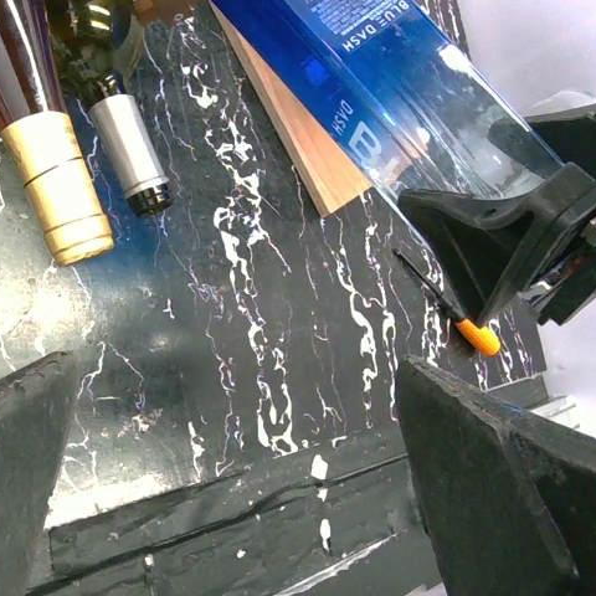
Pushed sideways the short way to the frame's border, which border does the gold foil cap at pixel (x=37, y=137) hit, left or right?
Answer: Left.
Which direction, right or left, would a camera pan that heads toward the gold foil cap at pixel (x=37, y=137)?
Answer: Left.
